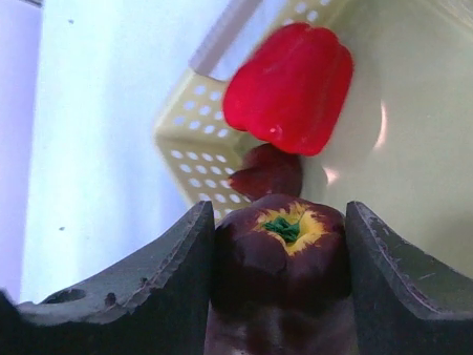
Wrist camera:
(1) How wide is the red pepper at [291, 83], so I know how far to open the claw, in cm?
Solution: 7.5
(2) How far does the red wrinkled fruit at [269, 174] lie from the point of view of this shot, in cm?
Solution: 31.2
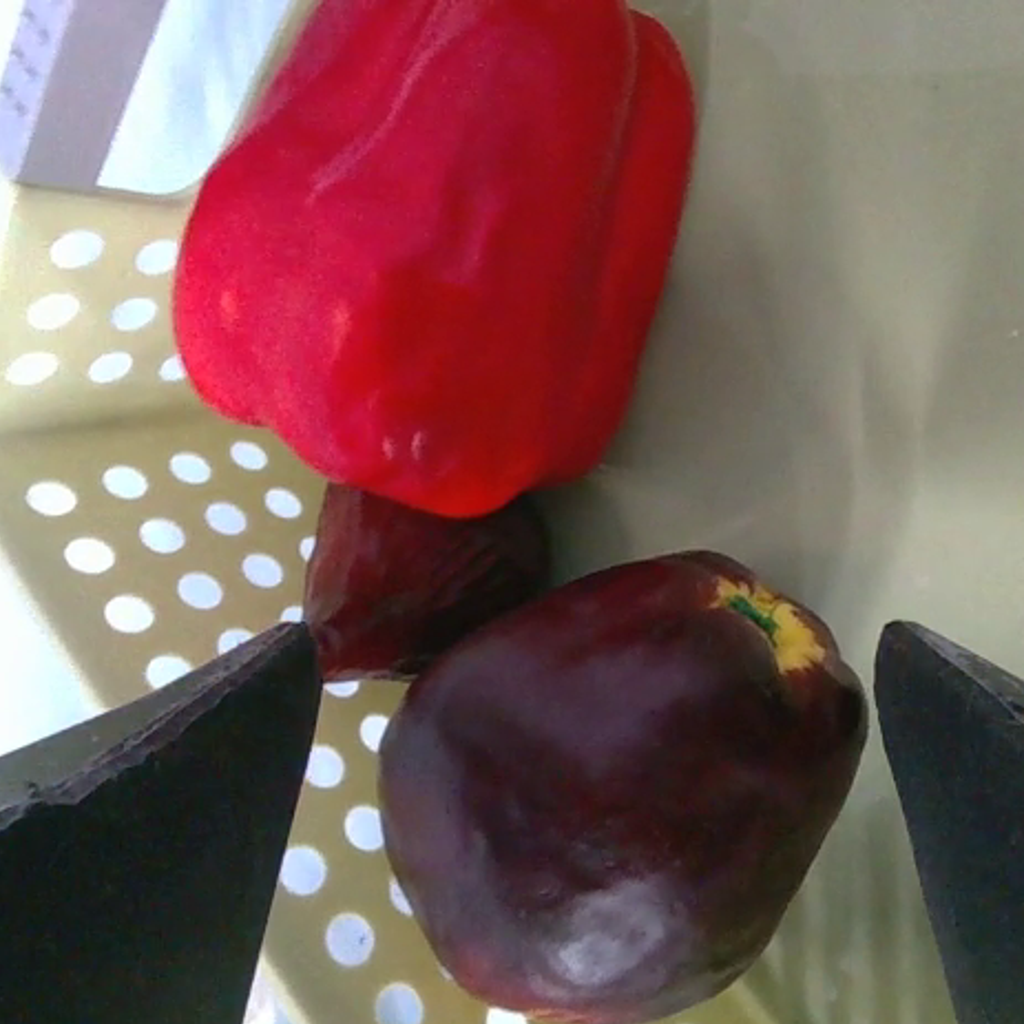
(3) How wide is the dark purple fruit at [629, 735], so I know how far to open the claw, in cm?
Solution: 8.0
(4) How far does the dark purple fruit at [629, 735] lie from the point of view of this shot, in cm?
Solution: 13.4
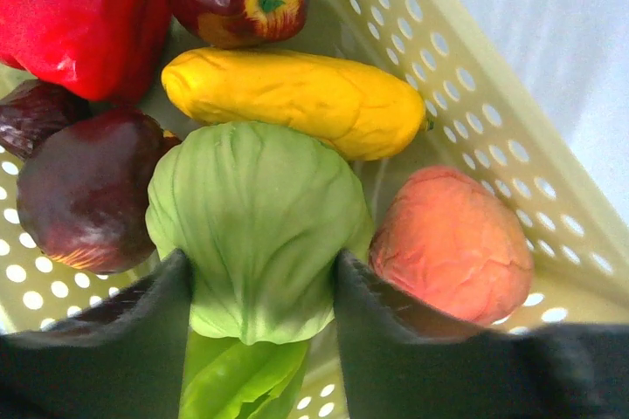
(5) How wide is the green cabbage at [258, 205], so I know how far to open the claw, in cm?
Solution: 6.7
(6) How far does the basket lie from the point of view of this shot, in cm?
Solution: 13.6
